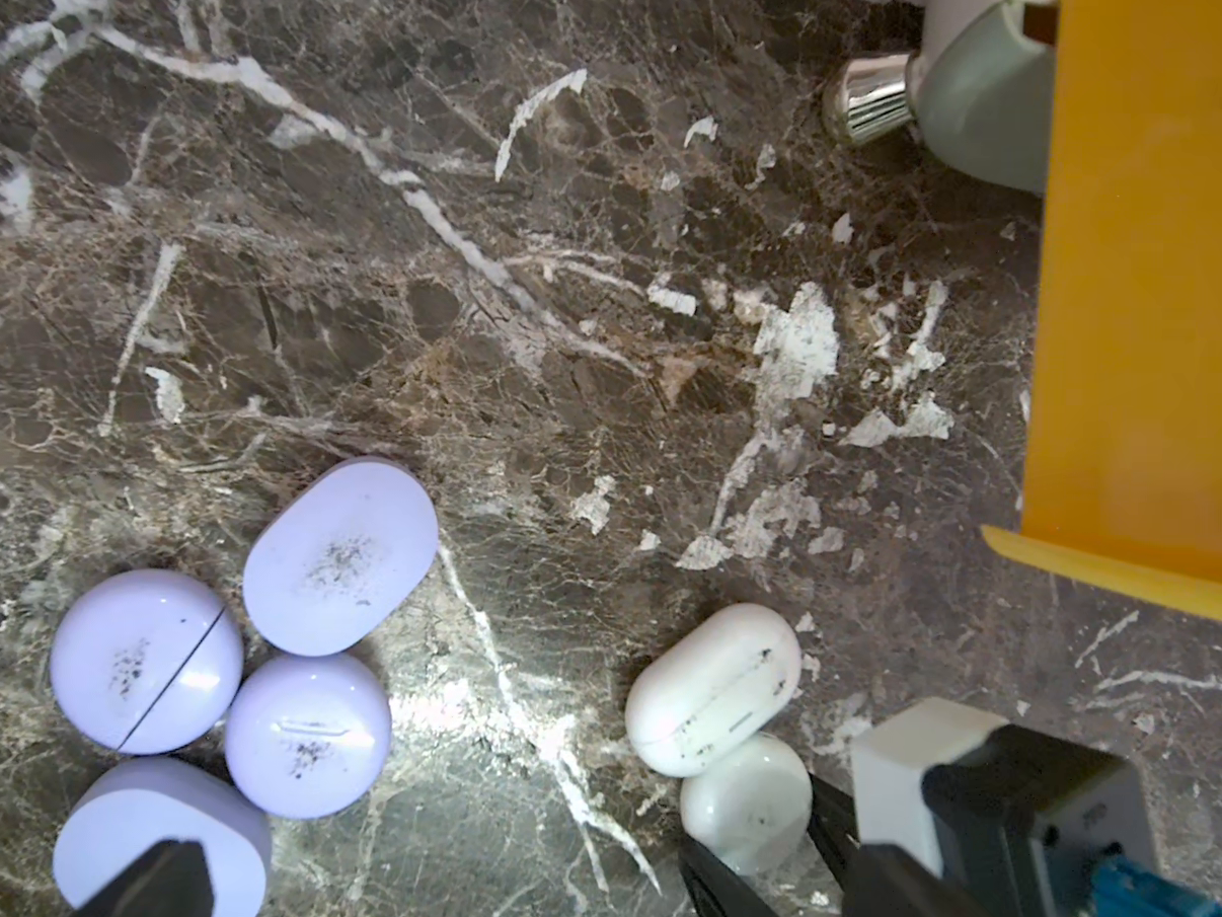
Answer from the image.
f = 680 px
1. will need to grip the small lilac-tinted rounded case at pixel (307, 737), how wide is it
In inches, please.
Around 1.9 in.
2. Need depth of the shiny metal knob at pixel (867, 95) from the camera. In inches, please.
Around 8.3 in.
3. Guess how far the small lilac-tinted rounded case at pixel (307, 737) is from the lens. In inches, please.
Around 7.9 in.
